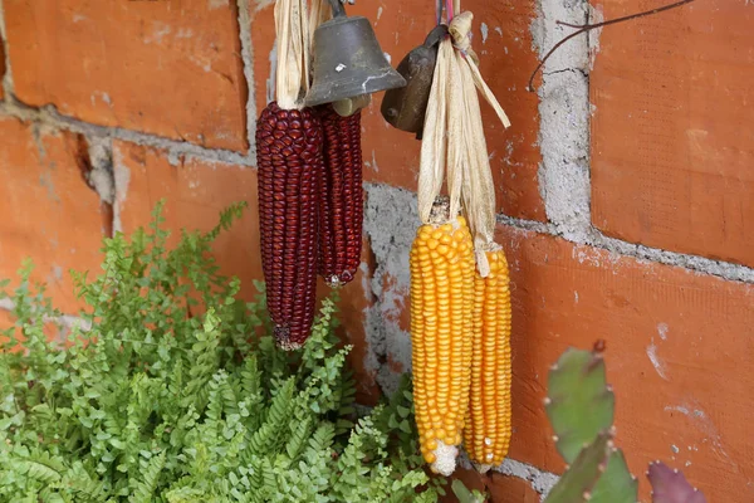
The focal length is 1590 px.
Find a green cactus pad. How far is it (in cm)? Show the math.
Position in the image: (578, 401)
Opposite edges: (572, 462), (582, 351)
Apparent size = √((582 - 572)² + (462 - 351)²) = 111 px
Real size ≈ 6.4 cm
Depth = focal length · real size / apparent size = 1590 · 6.4 / 111 = 91.7 cm
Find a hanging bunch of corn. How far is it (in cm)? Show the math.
Position in the image: (488, 272)
Opposite edges: (469, 15), (495, 464)
Apparent size = √((495 - 469)² + (464 - 15)²) = 450 px
Real size ≈ 34.3 cm
Depth = focal length · real size / apparent size = 1590 · 34.3 / 450 = 121.2 cm
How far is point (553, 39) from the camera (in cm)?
120.8
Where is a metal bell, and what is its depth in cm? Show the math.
Position in the image: (416, 87)
Opposite edges: (398, 128), (437, 25)
Apparent size = √((437 - 398)² + (128 - 25)²) = 110 px
Real size ≈ 8.1 cm
Depth = focal length · real size / apparent size = 1590 · 8.1 / 110 = 117.1 cm
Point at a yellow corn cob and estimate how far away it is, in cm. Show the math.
Position in the image: (441, 337)
Opposite edges: (439, 470), (446, 206)
Apparent size = √((446 - 439)² + (470 - 206)²) = 264 px
Real size ≈ 19.6 cm
Depth = focal length · real size / apparent size = 1590 · 19.6 / 264 = 118.0 cm
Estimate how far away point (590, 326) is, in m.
1.257
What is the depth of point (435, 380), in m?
1.191
